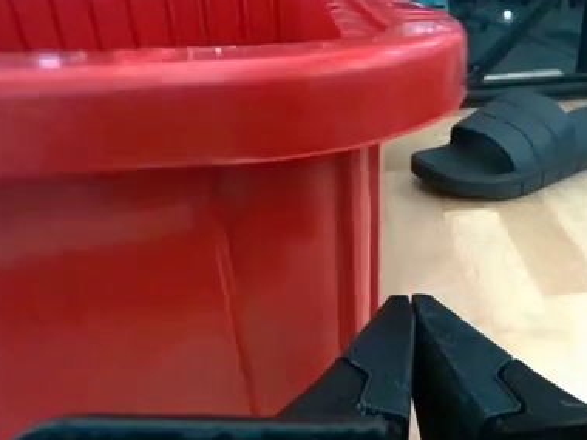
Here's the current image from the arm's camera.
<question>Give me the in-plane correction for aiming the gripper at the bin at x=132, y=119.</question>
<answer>4.9 cm to the left, 4.4 cm up.</answer>
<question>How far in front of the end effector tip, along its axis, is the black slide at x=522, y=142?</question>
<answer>Approximately 37.2 cm.</answer>
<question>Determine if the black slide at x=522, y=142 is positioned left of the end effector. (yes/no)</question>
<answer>No.</answer>
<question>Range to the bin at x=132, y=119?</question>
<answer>Approximately 8.4 cm.</answer>
